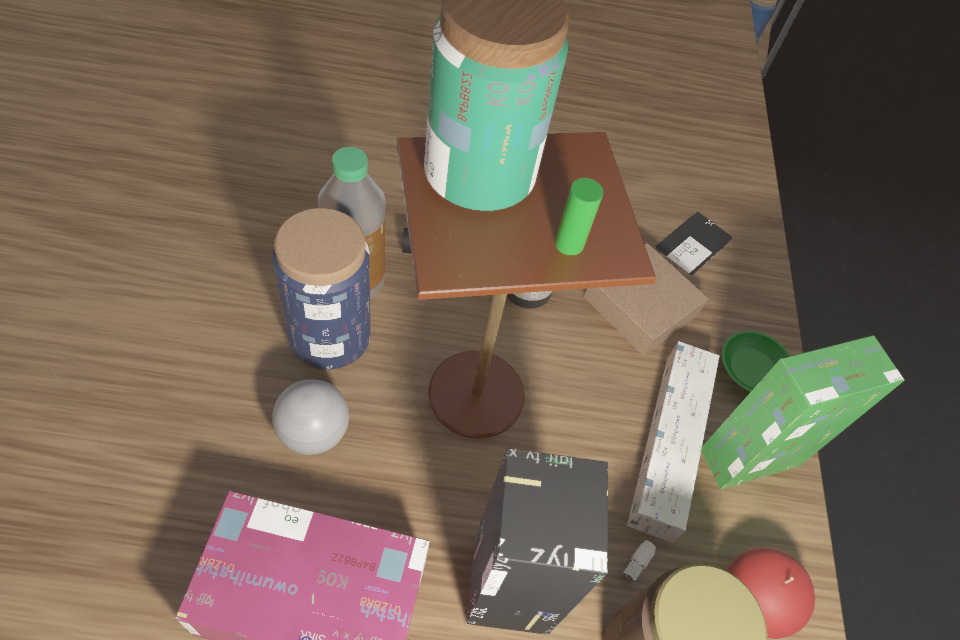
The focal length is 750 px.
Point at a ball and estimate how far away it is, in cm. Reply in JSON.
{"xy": [310, 417], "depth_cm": 63.5}
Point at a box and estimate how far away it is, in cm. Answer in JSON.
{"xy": [539, 541], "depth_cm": 46.5}
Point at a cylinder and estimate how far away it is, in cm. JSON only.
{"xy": [578, 216], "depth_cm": 45.3}
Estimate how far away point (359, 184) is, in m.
0.662
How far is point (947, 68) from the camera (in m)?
2.330
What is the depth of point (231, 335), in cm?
74.1
